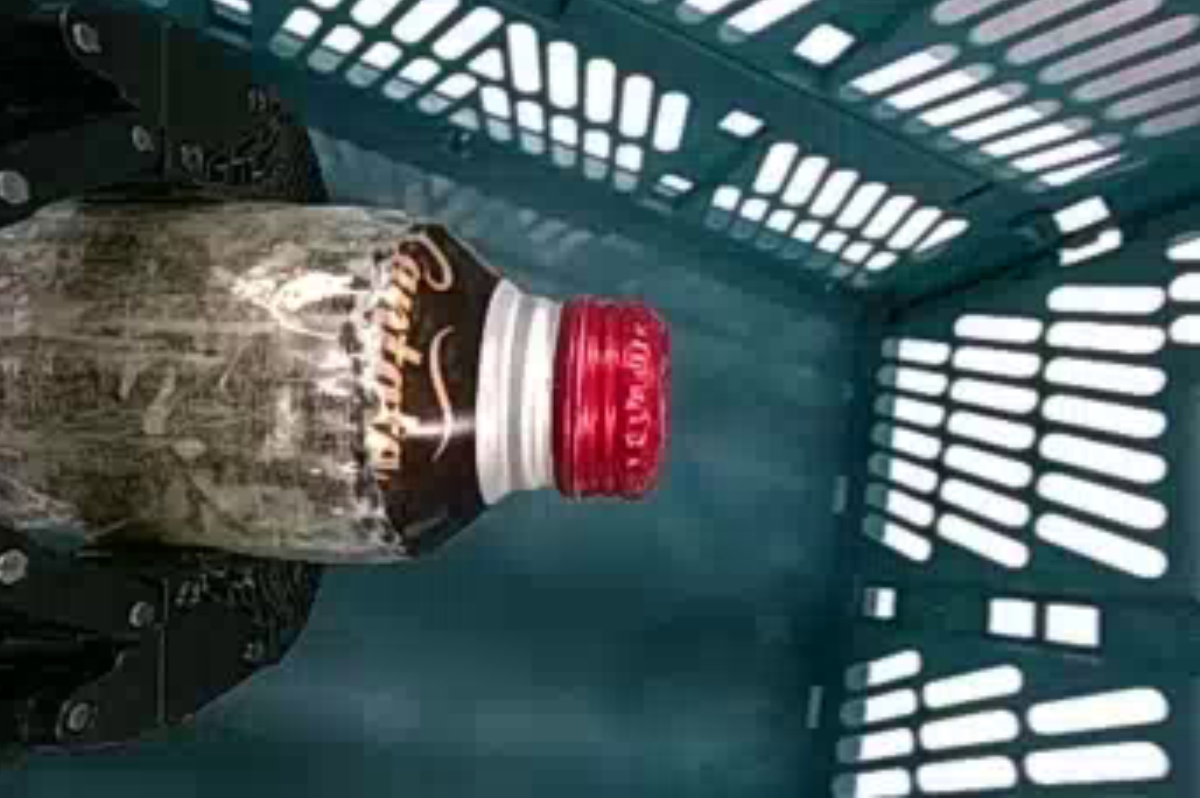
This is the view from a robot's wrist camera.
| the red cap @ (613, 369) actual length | 39 millimetres. |
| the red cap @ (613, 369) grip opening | 22 millimetres. |
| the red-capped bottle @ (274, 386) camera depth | 138 millimetres. |
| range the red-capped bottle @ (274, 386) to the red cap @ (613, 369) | 63 millimetres. |
